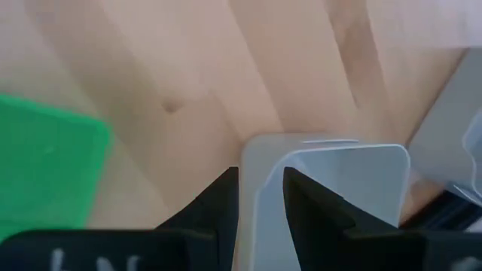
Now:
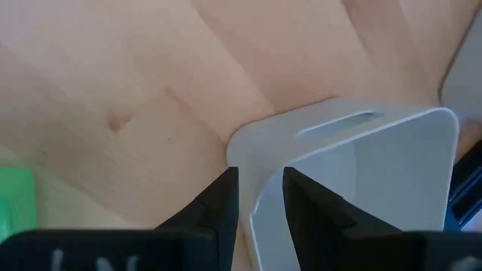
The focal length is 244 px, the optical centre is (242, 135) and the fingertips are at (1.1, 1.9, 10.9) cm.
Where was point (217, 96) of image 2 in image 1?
[246, 106]
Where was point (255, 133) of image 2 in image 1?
[267, 142]
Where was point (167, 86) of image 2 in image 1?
[214, 90]
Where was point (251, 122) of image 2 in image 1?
[266, 132]
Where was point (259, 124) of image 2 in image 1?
[271, 136]
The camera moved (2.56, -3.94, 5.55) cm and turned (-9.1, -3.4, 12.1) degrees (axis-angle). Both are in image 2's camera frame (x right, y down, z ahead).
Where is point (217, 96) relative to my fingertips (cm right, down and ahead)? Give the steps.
Match in image 1: (246, 106)
Lens distortion: small
With the camera's turn undone = (246, 106) rotated by (9.1, 3.4, -12.1) degrees = (250, 64)
Disparity in x = 250 − 217 = 33 px
Pixels from centre = 250 − 242 = 8 px
Depth = (focal length × move right − pixels from centre × move ahead) ÷ disparity = (244 × 2.56 − 8 × 5.55) ÷ 33 = (624.64 − 44.4) ÷ 33 = 580.24 ÷ 33 = 17.6 cm
Right of the camera = (x − centre x) × depth ÷ focal length = (217 − 242) × 17.6 ÷ 244 = -1.8 cm
Down from the camera = (y − centre y) × depth ÷ focal length = (96 − 135) × 17.6 ÷ 244 = -2.8 cm
From the fingertips = (right, down, depth) − fingertips = (-1.8, -2.8, 17.6) − (1.1, 1.9, 10.9) = (-2.9, -4.7, 6.7) cm
If I closed now, would that point be between the fingertips? no
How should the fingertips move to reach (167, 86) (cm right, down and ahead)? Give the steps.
Match in image 1: (214, 90)
Lens distortion: small
With the camera's turn undone = (214, 90) rotated by (9.1, 3.4, -12.1) degrees = (214, 55)
Disparity in x = 214 − 167 = 47 px
Pixels from centre = 214 − 242 = -28 px
Depth = (focal length × move right − pixels from centre × move ahead) ÷ disparity = (244 × 2.56 − (-28) × 5.55) ÷ 47 = (624.64 − (-155.4)) ÷ 47 = 780.04 ÷ 47 = 16.6 cm
Right of the camera = (x − centre x) × depth ÷ focal length = (167 − 242) × 16.6 ÷ 244 = -5.1 cm
Down from the camera = (y − centre y) × depth ÷ focal length = (86 − 135) × 16.6 ÷ 244 = -3.3 cm
From the fingertips = (right, down, depth) − fingertips = (-5.1, -3.3, 16.6) − (1.1, 1.9, 10.9) = (-6.2, -5.2, 5.7) cm
If I closed now, would that point be between the fingertips? no
